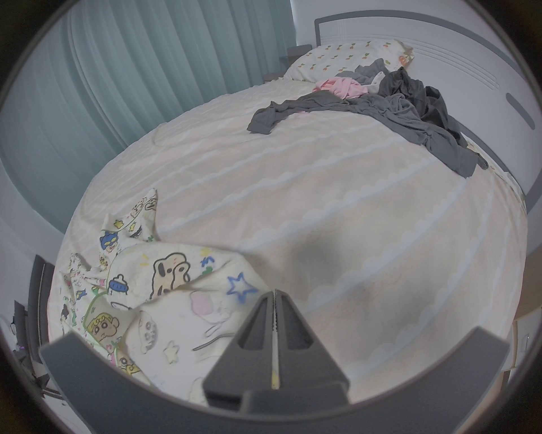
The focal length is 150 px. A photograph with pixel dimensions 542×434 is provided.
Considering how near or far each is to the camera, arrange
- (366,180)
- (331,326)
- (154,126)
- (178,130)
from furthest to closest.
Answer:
(154,126) > (178,130) > (366,180) > (331,326)

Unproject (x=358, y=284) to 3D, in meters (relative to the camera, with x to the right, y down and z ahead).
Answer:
(0.081, 0.061, 0.114)

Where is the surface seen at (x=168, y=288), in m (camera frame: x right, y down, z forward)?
(-0.107, 0.074, 0.124)

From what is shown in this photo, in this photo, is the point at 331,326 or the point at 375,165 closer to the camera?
the point at 331,326

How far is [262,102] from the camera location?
44.4 centimetres

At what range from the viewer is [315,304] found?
11.3cm

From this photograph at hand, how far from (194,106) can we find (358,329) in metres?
1.474

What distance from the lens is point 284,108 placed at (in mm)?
317

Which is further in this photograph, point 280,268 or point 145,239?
point 145,239

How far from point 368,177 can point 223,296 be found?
0.228m

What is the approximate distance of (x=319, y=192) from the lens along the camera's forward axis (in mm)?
177

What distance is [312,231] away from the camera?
0.151 m

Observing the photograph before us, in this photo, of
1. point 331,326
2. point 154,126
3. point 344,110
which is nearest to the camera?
point 331,326

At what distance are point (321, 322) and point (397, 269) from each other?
9.0cm

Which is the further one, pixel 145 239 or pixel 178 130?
pixel 178 130

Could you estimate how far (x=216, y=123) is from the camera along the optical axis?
37.5 cm

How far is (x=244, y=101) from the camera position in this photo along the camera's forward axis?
520 mm

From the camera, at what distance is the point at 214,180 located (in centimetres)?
23.0

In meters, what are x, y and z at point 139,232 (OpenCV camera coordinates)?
(-0.225, 0.026, 0.198)

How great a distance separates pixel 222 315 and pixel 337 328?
0.098 meters

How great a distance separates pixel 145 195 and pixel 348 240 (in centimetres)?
38.6

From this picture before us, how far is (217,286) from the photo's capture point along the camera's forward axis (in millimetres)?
119

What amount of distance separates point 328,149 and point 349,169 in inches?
2.42
